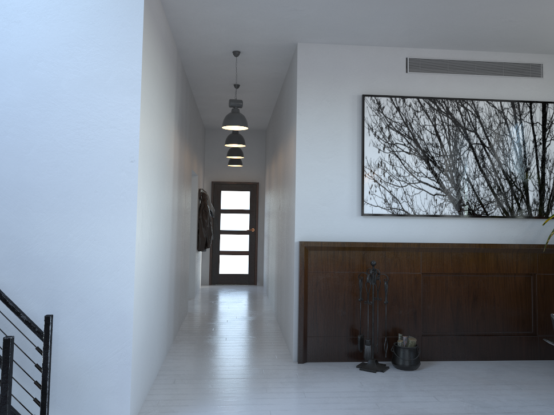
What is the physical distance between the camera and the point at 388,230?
532 centimetres

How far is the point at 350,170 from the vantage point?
530 centimetres

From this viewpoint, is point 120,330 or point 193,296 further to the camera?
point 193,296

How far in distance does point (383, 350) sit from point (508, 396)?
50.7 inches

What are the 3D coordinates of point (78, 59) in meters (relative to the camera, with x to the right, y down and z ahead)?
(-1.39, -1.04, 3.51)

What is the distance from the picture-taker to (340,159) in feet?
17.4

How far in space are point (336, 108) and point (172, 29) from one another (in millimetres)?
1848

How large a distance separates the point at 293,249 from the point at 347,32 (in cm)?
227

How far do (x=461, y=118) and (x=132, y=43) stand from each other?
3.52 meters

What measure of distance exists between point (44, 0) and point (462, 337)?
489 cm

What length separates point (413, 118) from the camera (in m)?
5.33

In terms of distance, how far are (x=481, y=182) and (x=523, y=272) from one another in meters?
1.05

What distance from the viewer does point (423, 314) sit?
5.35 meters

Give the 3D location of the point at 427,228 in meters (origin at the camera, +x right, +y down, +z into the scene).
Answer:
(1.60, 0.22, 5.36)

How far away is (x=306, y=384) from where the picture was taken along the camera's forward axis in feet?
14.9

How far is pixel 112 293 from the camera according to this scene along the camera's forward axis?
11.5 ft

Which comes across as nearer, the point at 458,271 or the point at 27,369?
the point at 27,369

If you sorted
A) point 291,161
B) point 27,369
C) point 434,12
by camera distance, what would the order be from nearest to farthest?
1. point 27,369
2. point 434,12
3. point 291,161

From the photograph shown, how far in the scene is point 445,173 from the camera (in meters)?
5.35

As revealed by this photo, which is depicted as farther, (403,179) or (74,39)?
(403,179)

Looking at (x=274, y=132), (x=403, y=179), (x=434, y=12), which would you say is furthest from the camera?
(x=274, y=132)

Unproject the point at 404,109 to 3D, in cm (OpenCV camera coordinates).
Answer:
(135, -104, 532)

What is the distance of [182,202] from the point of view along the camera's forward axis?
255 inches
